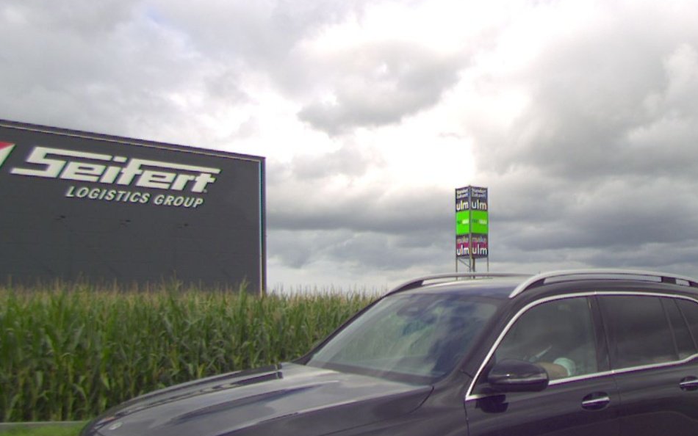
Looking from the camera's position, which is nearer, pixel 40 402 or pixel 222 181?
pixel 40 402

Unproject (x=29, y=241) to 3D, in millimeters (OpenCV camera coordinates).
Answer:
(-21577, 1832, 54397)

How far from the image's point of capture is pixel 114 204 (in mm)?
57676

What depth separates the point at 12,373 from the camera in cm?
1110

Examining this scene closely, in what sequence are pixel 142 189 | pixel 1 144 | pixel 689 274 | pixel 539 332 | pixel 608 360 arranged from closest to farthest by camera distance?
1. pixel 608 360
2. pixel 689 274
3. pixel 539 332
4. pixel 1 144
5. pixel 142 189

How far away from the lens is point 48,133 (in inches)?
2197

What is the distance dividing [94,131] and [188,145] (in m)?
6.94

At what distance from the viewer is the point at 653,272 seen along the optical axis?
459 cm

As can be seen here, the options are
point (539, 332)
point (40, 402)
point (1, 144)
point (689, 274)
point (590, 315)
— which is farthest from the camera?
point (1, 144)

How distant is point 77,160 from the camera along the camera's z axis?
56729 mm

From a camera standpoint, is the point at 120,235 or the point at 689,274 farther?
the point at 120,235

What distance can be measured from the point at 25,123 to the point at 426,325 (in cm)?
5535

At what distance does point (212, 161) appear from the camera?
204ft

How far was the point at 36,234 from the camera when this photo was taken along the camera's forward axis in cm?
5464

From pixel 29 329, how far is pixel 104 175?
4753cm

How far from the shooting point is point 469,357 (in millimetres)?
5183

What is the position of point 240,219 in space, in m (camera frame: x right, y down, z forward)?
(-8.65, 0.26, 62.87)

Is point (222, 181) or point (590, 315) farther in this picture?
point (222, 181)

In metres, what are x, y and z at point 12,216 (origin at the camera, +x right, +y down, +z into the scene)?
(-22.48, 0.17, 54.03)

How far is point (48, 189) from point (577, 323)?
56.1 metres

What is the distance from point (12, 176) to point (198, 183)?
1281cm

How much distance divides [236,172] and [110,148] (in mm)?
9809

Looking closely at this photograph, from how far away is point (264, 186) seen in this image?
6433 cm
